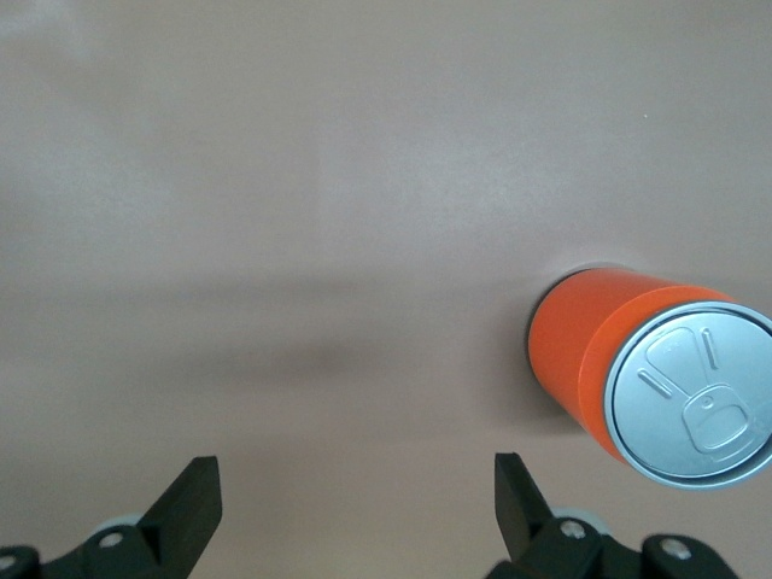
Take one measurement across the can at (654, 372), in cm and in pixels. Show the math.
Physical size ≈ 16.4 cm
Endpoints: (633, 467), (675, 283)
Size in the image = √((675 − 633)² + (467 − 283)²) = 189 px
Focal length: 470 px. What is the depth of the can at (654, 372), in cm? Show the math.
Distance = focal length × physical size ÷ size in the image = 470 × 16.4 ÷ 189 = 40.8 cm
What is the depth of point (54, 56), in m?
0.542
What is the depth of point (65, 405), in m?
0.605
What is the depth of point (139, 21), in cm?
53.5
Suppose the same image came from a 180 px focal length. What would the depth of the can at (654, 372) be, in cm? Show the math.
Distance = focal length × physical size ÷ size in the image = 180 × 16.4 ÷ 189 = 15.6 cm
